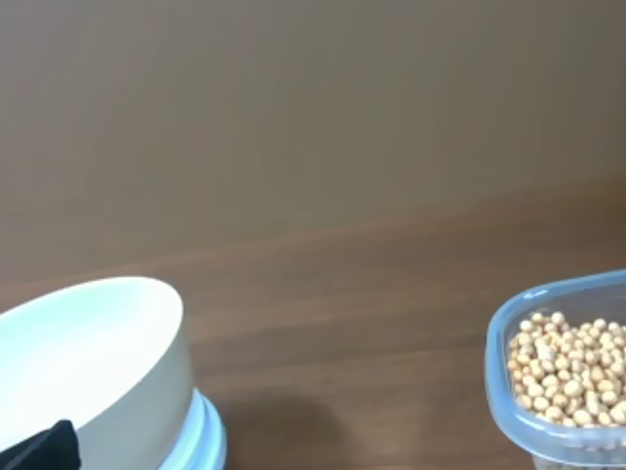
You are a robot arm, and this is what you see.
Give me the direct distance from the spot at pixel (584, 289) to the white bowl located at (42, 392).
A) 54.8 centimeters
B) 33.4 centimeters
C) 90.1 centimeters
B) 33.4 centimeters
Give me the range from the camera to the white bowl located at (42, 392).
A) 21.8 centimeters
B) 11.6 centimeters
C) 40.8 centimeters
C) 40.8 centimeters
Depth reading at the spot at pixel (243, 157)?
A) 63.6 centimeters
B) 40.0 centimeters
A) 63.6 centimeters
